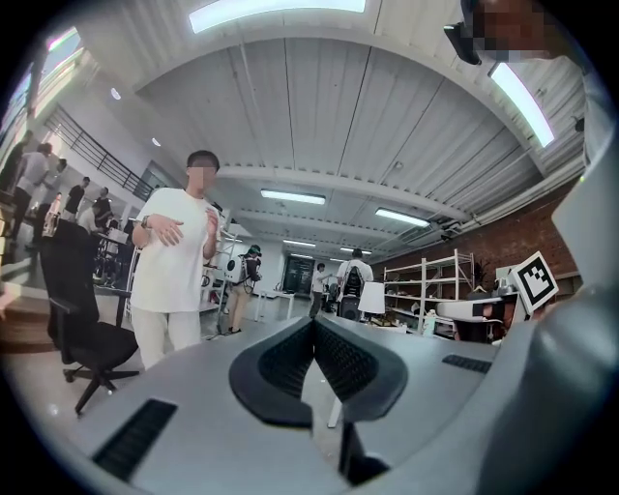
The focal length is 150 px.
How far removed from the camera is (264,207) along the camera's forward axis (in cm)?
387.1

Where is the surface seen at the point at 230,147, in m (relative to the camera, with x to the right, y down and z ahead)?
(-1.285, -1.576, 1.904)

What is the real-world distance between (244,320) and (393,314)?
14.264 feet

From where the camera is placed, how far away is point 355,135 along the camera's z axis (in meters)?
1.544

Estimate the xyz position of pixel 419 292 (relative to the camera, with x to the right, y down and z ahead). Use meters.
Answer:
(3.205, 1.390, 3.645)

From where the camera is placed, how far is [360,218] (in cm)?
368.4

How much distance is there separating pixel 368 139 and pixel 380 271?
542.7 cm

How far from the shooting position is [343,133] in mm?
1551

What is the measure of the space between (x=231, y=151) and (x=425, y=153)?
2911 mm

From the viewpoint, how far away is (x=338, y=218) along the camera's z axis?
390.0 centimetres

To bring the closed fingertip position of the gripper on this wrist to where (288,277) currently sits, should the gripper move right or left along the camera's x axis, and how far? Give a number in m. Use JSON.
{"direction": "left", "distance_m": 0.877}

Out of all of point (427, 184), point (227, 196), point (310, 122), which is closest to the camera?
point (310, 122)

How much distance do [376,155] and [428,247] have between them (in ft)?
11.382

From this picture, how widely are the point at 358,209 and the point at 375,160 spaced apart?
1.475 meters

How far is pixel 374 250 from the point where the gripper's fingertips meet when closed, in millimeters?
5912

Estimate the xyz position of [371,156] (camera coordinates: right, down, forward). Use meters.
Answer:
(0.865, -1.278, 1.801)

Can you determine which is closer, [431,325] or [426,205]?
[431,325]

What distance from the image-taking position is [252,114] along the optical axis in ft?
4.493

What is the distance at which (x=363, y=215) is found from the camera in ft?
11.533

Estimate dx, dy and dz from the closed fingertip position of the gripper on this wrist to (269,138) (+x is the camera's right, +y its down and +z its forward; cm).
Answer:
(-59.3, -155.9, 163.1)

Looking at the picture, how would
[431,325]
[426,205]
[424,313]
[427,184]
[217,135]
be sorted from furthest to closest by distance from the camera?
[424,313]
[426,205]
[427,184]
[217,135]
[431,325]

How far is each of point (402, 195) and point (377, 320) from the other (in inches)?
150.45

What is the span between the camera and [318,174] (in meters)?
2.320

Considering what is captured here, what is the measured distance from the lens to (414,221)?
252.9cm

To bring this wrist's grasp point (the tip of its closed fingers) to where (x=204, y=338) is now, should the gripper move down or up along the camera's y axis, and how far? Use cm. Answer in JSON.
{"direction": "down", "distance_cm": 128.2}

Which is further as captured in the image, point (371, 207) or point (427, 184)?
point (371, 207)
